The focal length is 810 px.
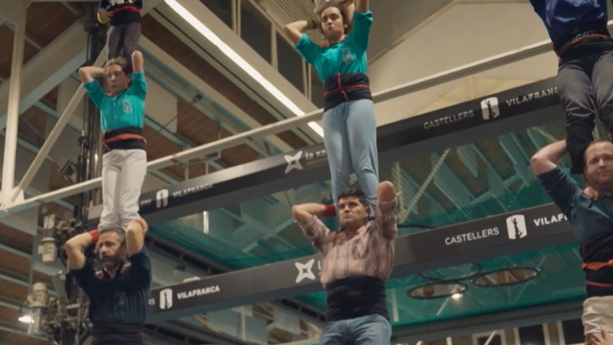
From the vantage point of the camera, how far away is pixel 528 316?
10.2m

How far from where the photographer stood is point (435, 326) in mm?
10935

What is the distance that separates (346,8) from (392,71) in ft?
24.3

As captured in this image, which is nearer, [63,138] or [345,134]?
[345,134]

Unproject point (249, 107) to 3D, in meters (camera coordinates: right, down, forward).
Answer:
(-0.84, -0.94, 11.92)

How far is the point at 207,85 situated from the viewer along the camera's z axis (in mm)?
11135

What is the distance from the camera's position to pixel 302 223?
190 inches

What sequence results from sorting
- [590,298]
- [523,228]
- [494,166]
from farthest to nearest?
[494,166] > [523,228] > [590,298]

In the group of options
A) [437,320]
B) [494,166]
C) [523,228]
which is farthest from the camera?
[437,320]

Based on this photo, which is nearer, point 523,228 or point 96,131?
point 523,228

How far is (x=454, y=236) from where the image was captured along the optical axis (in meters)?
7.18

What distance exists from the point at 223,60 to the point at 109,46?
4.89m

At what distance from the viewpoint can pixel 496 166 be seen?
348 inches

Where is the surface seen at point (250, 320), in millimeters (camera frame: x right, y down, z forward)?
(-930, 2449, 13296)

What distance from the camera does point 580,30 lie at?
14.5 feet

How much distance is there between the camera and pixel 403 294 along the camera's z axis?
33.9 ft

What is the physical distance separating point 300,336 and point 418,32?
6.41 m

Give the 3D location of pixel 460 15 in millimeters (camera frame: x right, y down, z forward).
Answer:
(2205, -2241, 12025)

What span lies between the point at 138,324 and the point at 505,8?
8434mm

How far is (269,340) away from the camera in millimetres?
16078

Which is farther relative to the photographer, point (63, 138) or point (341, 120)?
point (63, 138)

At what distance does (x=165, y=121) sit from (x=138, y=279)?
5.78 meters

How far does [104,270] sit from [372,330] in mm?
1853
